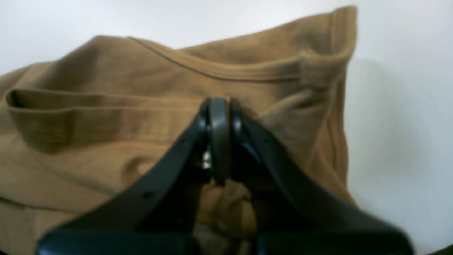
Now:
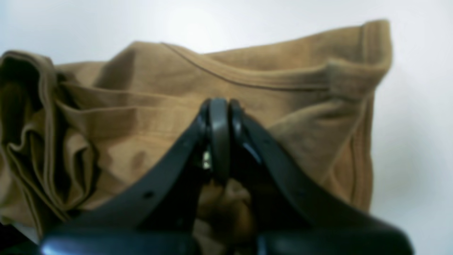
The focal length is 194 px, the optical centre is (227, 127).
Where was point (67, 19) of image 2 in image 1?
out of view
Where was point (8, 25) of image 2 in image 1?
out of view
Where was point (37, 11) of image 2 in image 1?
out of view
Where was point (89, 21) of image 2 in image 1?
out of view
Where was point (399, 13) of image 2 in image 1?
out of view
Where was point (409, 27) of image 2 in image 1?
out of view
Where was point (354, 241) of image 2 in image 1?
on the gripper
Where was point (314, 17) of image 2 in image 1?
out of view
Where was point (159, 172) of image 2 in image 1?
on the gripper
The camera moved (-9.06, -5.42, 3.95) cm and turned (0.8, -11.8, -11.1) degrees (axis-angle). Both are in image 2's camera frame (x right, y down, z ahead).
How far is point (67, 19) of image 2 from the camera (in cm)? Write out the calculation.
In image 1: out of view, so can't triangulate
Estimated depth ≈ 20.0 cm
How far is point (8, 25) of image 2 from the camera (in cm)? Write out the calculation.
In image 1: out of view, so can't triangulate
Estimated depth ≈ 22.8 cm
